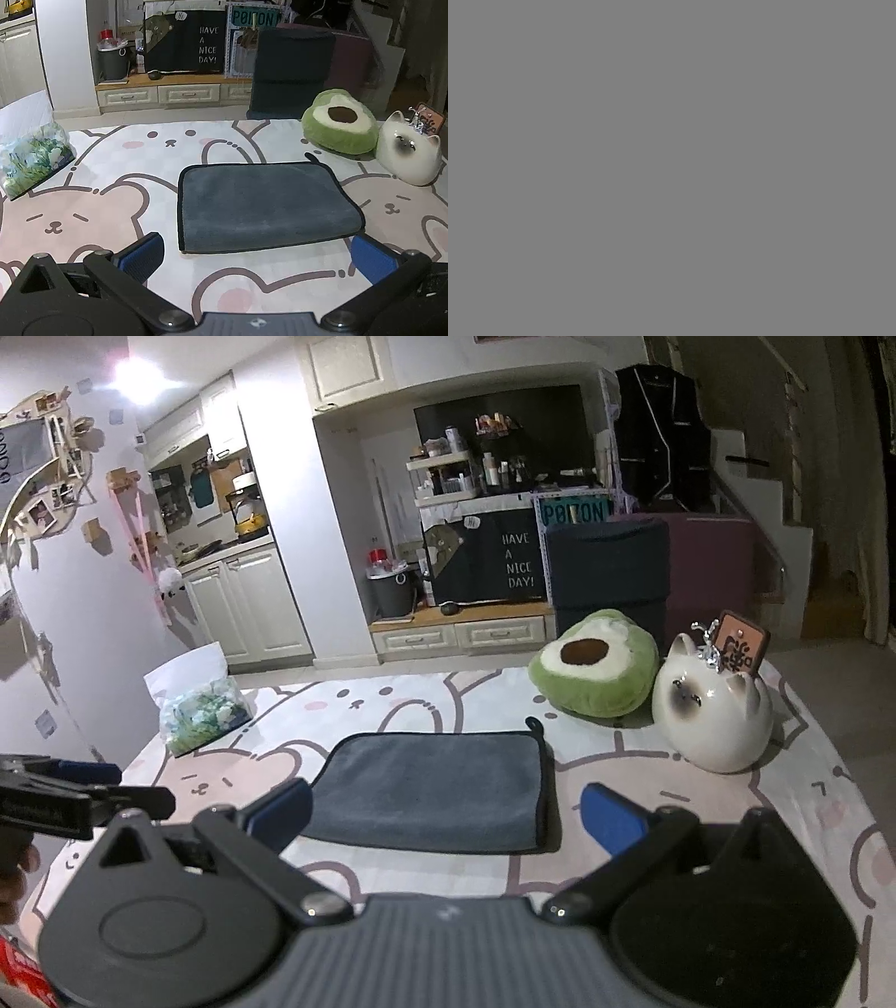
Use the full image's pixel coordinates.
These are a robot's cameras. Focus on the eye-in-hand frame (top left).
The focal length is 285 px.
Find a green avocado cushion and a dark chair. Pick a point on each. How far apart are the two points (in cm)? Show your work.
Green avocado cushion: at (340, 127), depth ≈ 57.2 cm
Dark chair: at (292, 70), depth ≈ 125.2 cm
Offset in the image plane ≈ 37.3 cm
Depth offset = 125.2 − 57.2 = 68.0 cm
Total distance = √(offset in the image plane² + depth offset²) = √(37.3² + 68.0²) = 77.6 cm
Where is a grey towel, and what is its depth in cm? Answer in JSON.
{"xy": [264, 205], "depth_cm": 46.8}
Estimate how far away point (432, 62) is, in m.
2.507
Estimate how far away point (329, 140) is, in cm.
58.8
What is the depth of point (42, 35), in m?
1.454
